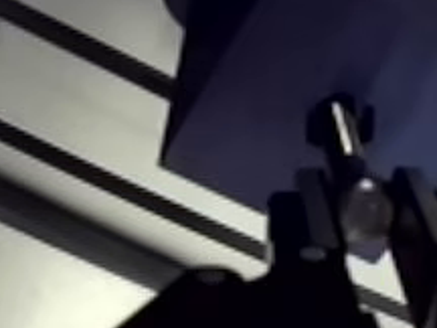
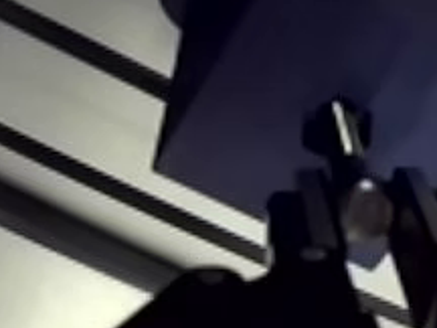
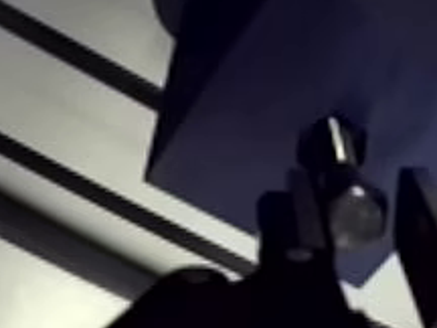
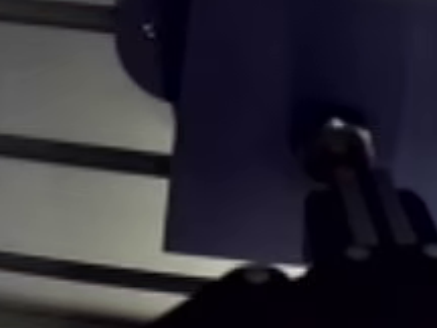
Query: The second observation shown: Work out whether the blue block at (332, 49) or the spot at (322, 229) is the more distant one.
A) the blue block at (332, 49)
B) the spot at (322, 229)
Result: A
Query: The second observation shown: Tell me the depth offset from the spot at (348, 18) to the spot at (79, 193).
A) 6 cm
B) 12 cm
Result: B
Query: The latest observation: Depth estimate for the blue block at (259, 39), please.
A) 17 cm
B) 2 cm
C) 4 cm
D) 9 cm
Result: A
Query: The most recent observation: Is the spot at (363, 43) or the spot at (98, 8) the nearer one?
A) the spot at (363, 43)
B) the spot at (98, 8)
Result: A
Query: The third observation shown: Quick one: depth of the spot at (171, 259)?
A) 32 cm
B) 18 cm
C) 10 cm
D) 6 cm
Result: A
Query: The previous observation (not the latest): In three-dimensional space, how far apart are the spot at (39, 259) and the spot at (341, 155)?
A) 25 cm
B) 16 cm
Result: B
